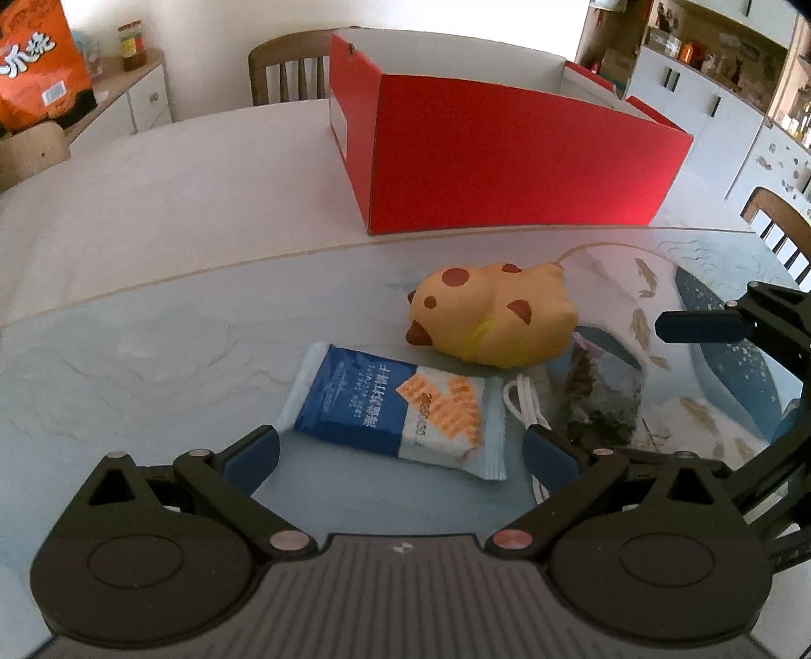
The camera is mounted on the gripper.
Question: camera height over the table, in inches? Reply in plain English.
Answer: It's 6.1 in up.

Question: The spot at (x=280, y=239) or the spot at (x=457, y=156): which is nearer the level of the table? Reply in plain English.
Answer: The spot at (x=280, y=239) is lower.

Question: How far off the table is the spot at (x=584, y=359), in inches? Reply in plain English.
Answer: It's 0.9 in up.

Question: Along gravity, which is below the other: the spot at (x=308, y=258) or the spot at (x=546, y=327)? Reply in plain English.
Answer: It's the spot at (x=308, y=258).

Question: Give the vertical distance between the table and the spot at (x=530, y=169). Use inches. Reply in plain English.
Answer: It's 2.0 in up.

